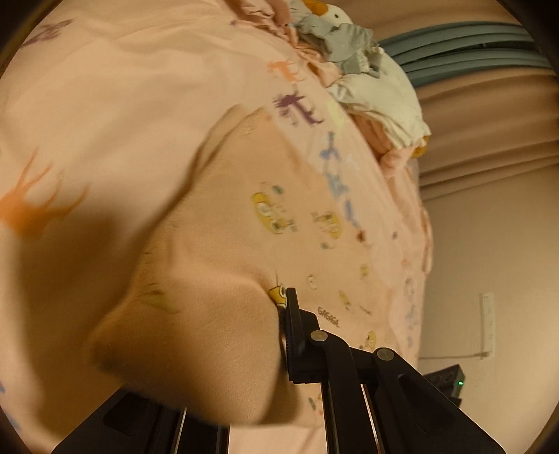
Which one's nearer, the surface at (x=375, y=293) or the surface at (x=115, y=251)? The surface at (x=115, y=251).
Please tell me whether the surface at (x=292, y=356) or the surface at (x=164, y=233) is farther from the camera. The surface at (x=164, y=233).
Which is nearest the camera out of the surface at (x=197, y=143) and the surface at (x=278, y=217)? The surface at (x=197, y=143).
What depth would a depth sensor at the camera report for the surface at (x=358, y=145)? Roughly 42.5 cm.
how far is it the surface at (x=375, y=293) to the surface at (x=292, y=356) Roughly 25.8 cm.
